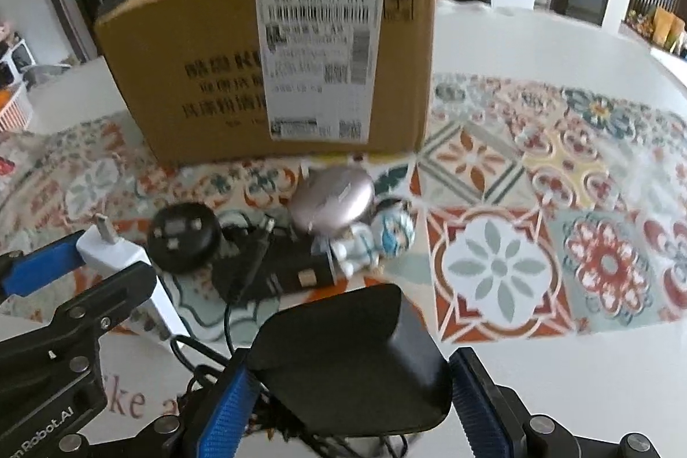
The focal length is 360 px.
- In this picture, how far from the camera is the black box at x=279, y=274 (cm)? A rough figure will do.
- 20cm
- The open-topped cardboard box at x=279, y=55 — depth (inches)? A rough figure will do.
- 8in
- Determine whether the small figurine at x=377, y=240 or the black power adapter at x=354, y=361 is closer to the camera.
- the black power adapter
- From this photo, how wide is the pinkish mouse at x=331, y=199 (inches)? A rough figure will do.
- 2in
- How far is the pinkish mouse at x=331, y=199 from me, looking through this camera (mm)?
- 217mm
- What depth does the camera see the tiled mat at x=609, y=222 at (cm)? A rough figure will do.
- 23cm
